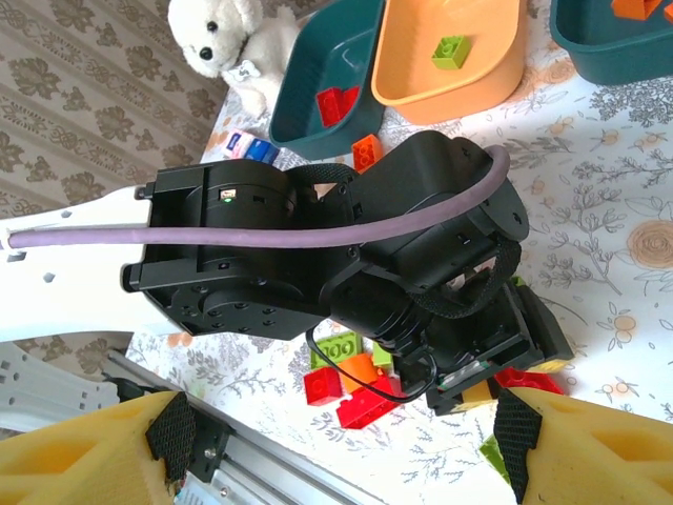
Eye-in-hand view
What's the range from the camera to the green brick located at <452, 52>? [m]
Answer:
0.474 meters
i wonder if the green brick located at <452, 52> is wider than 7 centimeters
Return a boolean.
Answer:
false
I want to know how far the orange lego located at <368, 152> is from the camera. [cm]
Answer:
50.7 centimeters
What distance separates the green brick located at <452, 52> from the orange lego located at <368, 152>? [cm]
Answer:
14.9 centimeters
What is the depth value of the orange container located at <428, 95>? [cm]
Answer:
41.6 centimeters
